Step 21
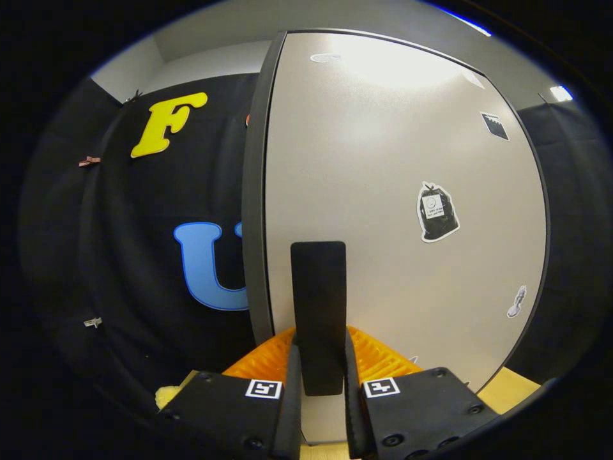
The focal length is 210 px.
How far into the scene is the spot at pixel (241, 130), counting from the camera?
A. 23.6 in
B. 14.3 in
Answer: A
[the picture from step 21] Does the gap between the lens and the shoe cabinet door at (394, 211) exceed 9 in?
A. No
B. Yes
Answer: A
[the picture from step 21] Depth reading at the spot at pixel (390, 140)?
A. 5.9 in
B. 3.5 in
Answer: A
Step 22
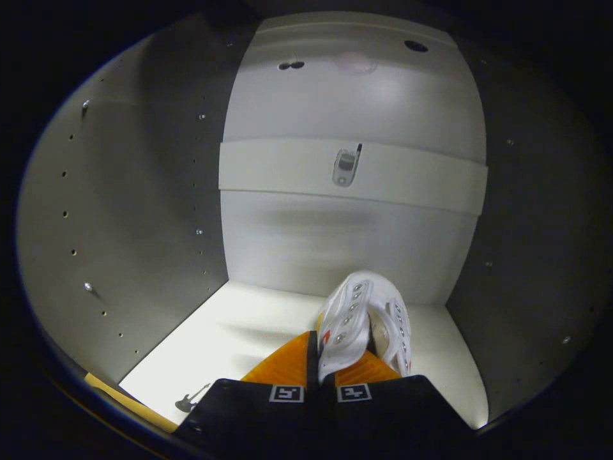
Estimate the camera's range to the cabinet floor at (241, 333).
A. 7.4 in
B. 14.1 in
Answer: A
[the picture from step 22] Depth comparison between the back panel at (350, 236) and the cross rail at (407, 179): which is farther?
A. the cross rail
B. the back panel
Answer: B
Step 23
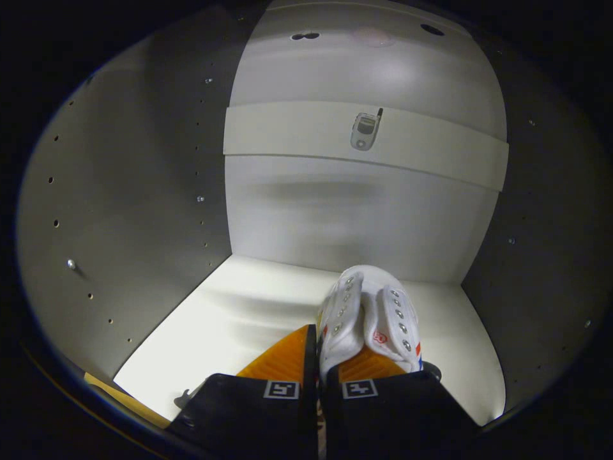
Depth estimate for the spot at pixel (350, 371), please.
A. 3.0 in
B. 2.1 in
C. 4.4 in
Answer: A
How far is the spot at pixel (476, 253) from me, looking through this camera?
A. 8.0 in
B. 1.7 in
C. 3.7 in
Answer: A
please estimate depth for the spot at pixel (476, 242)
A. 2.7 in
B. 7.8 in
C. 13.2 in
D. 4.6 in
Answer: B
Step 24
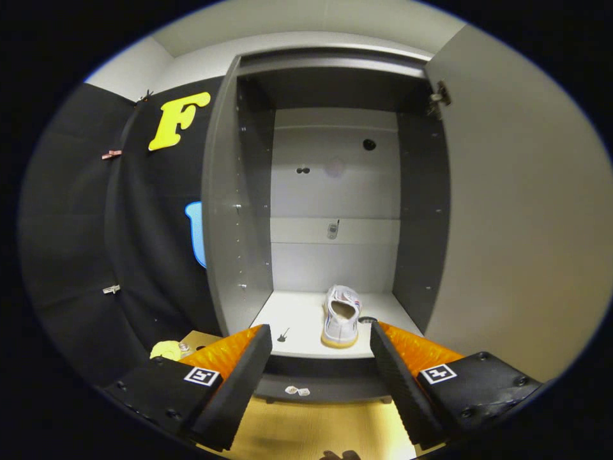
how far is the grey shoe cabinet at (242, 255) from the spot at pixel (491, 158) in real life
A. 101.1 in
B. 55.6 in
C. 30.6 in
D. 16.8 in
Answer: D
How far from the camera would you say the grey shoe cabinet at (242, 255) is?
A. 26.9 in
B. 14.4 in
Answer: B
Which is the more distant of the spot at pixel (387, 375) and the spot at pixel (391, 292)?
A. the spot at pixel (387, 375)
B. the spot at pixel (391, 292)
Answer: B
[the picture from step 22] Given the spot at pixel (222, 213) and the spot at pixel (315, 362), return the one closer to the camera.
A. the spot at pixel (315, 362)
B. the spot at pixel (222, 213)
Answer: A
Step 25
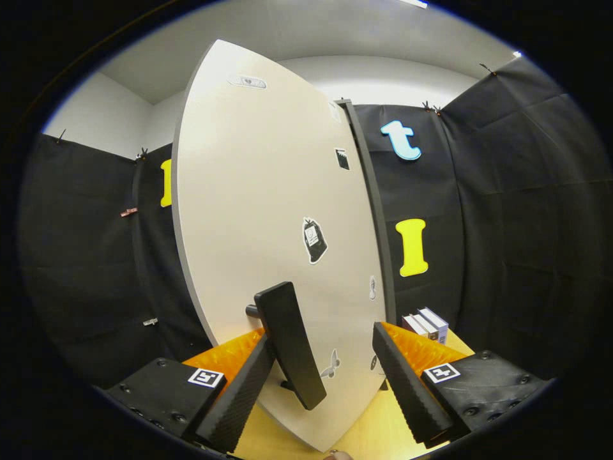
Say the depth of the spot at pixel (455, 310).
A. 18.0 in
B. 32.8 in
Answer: B
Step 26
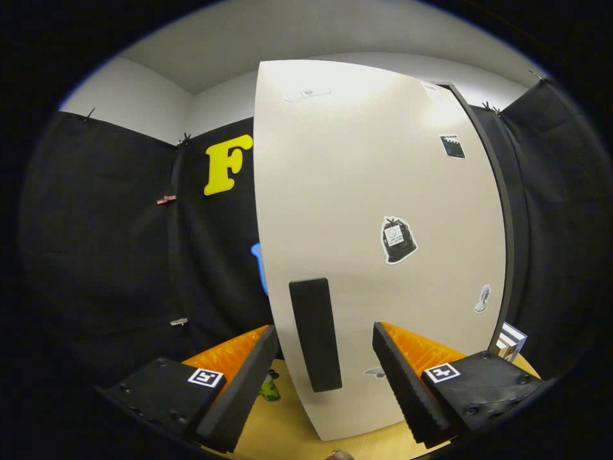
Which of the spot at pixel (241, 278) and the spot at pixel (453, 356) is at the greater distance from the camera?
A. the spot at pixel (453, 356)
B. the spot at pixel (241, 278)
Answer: B
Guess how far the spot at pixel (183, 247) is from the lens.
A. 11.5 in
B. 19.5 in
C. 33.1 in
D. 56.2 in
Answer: C
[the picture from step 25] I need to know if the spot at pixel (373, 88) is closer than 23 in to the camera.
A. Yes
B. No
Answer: B
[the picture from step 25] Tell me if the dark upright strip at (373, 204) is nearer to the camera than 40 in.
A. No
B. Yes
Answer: B
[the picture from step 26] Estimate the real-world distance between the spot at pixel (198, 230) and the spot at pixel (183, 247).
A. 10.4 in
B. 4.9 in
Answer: B
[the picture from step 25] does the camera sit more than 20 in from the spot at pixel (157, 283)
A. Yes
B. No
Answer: A
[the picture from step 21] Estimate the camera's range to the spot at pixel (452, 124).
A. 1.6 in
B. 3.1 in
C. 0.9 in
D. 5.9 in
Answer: D
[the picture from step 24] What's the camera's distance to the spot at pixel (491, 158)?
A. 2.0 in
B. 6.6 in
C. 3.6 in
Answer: B
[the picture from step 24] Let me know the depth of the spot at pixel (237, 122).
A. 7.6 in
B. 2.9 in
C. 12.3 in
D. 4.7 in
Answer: C
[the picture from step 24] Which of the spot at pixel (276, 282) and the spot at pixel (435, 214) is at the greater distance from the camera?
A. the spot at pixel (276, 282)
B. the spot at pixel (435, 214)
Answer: A
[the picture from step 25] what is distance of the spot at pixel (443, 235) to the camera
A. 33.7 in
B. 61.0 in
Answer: A
